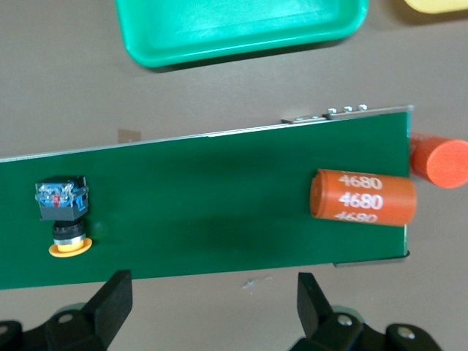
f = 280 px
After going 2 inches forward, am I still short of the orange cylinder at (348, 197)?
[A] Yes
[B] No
[A]

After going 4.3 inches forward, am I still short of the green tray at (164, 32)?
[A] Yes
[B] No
[A]

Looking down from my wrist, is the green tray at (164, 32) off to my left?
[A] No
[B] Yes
[B]

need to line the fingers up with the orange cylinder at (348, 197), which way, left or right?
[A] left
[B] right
[B]

